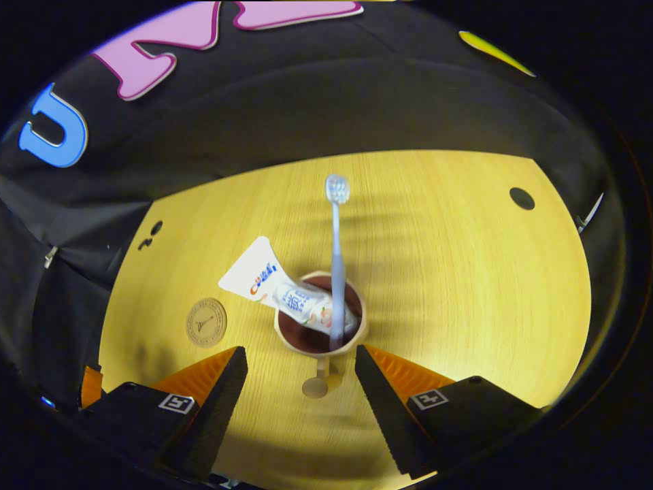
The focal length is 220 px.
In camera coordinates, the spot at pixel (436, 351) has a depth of 18.6 cm.
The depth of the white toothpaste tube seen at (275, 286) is 15.1 cm.
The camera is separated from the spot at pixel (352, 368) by 20.3 cm.
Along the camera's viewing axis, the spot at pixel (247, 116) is 27.3 cm out.
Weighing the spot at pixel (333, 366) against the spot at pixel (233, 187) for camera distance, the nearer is the spot at pixel (333, 366).
